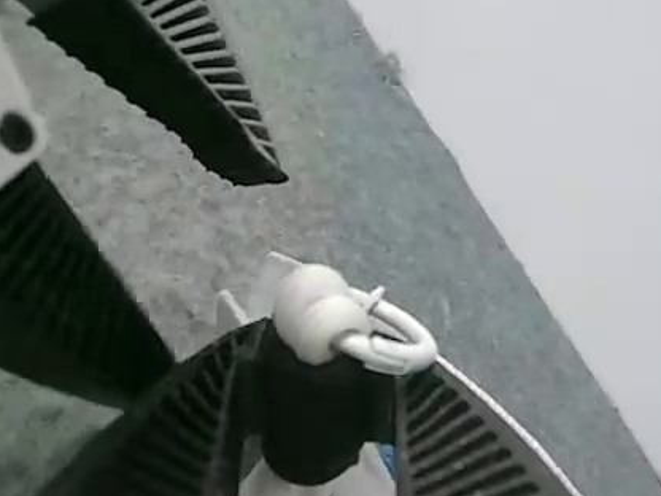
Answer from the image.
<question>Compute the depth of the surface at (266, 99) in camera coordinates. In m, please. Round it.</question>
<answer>It's about 0.48 metres away.</answer>
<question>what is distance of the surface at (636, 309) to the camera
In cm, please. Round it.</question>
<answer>48 centimetres from the camera.</answer>
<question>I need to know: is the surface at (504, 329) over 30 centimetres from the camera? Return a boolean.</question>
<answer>True</answer>
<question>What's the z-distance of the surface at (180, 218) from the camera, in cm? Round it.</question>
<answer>37 centimetres from the camera.</answer>
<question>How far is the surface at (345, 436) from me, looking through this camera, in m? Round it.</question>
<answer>Looks like 0.12 metres.</answer>
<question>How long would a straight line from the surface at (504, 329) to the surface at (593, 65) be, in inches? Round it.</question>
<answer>It's about 8 inches.</answer>
